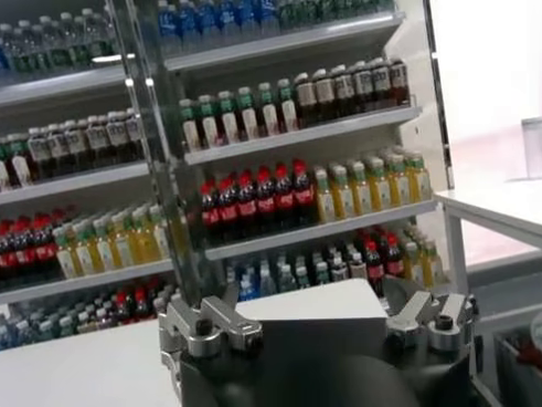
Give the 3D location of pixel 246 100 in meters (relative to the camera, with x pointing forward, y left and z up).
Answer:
(1.348, 0.085, 0.375)

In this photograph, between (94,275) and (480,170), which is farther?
(480,170)

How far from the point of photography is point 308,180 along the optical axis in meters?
1.350

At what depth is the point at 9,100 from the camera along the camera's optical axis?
4.452 feet

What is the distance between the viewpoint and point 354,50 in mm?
1549

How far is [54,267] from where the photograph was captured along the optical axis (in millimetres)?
1427

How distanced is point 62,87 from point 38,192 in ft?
1.239

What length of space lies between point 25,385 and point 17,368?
0.079 metres

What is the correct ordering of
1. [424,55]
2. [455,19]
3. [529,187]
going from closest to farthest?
[529,187], [424,55], [455,19]

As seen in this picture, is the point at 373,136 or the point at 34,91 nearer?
the point at 34,91

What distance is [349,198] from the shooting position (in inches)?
52.45

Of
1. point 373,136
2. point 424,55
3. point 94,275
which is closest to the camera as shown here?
point 424,55

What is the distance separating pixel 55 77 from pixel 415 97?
4.198 ft

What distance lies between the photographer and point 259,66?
5.069 ft

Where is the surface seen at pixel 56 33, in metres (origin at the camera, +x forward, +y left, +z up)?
(1.369, 0.756, 0.601)

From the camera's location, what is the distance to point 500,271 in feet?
6.352

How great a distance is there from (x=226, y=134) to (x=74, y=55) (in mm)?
607

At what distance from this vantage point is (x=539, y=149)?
3.420ft

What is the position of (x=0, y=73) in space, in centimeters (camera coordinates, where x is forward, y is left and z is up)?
(139.5, 96.0, 46.3)

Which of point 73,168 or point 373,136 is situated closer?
point 73,168

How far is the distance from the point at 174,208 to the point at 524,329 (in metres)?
1.217

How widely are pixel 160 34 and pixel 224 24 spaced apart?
22.8 centimetres

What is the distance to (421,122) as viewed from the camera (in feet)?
4.420
